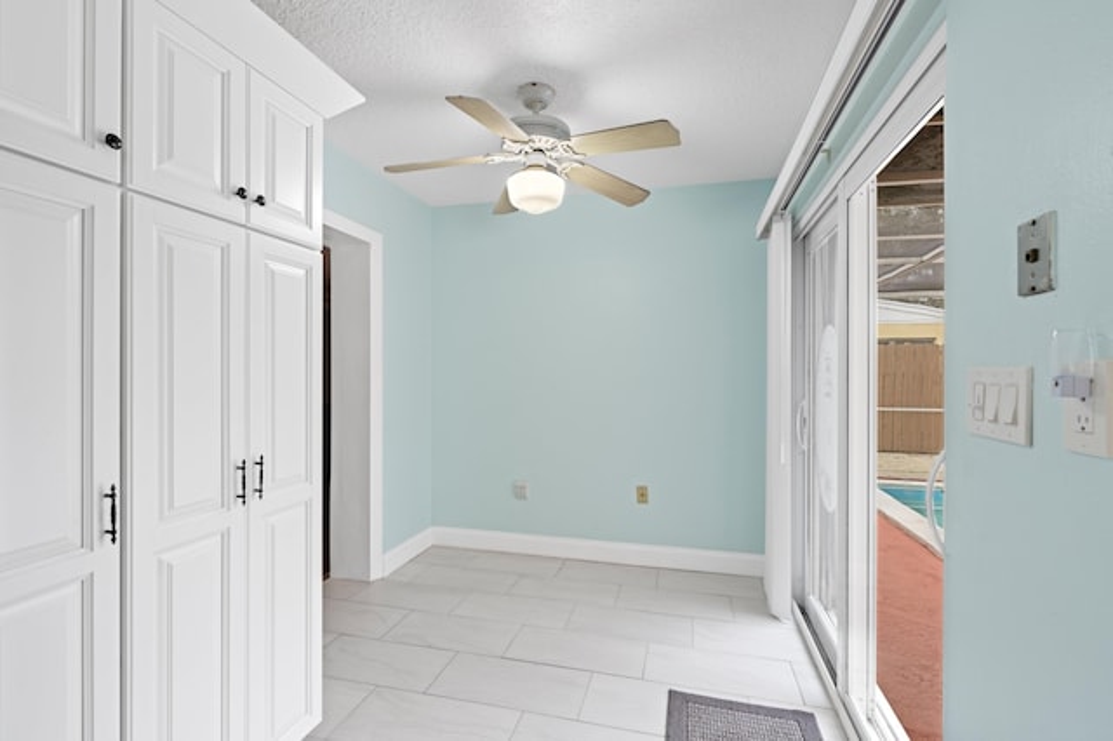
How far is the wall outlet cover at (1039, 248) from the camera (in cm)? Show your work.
Edges: (1037, 216), (1036, 295)
Physical span ≈ 12.1 cm
Span in the image = √((1037 − 1036)² + (295 − 216)²) = 79 px
Focal length ≈ 540 px
Distance from the camera = focal length × physical span / span in the image = 540 × 12.1 / 79 = 82.7 cm
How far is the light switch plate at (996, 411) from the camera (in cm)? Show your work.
Edges: (1001, 366), (1001, 442)
Physical span ≈ 12.9 cm
Span in the image = 442 − 366 = 76 px
Distance from the camera = focal length × physical span / span in the image = 540 × 12.9 / 76 = 91.7 cm
